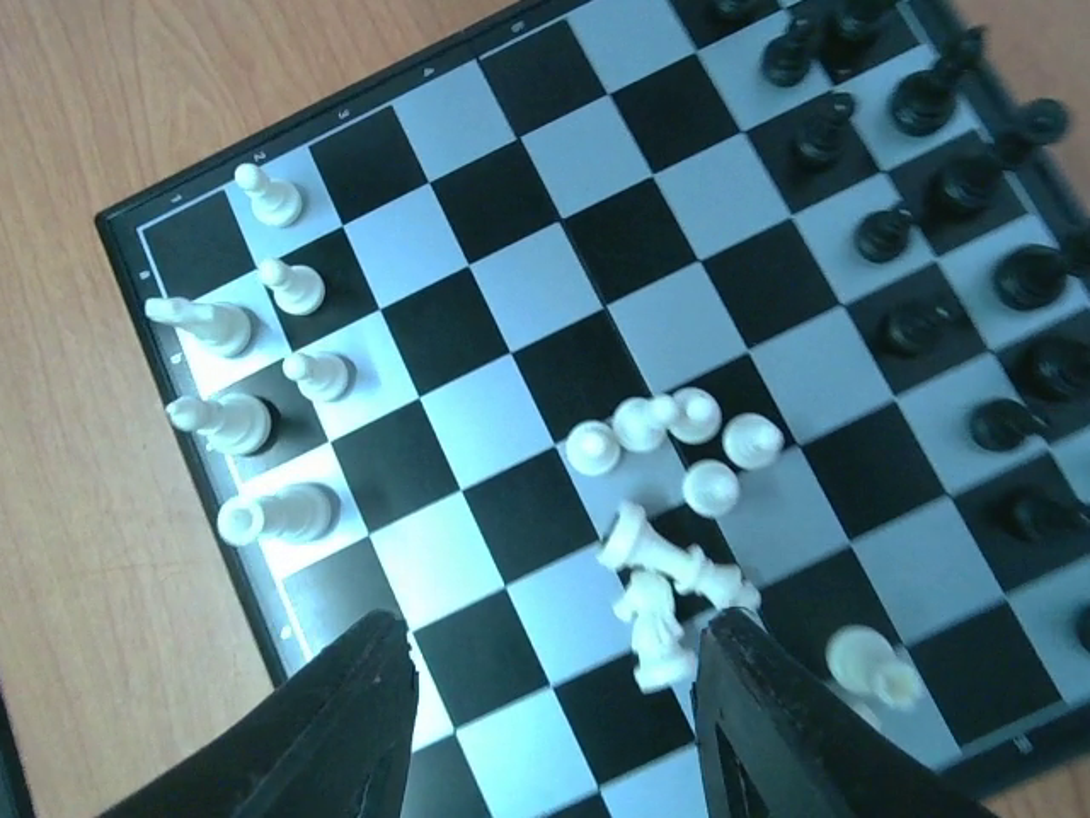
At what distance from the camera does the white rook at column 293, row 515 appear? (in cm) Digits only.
19.1
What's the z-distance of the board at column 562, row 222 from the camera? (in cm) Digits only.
21.0
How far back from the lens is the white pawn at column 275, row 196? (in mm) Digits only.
209
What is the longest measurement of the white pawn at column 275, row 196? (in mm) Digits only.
21
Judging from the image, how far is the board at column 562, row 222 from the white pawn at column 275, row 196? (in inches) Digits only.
3.6
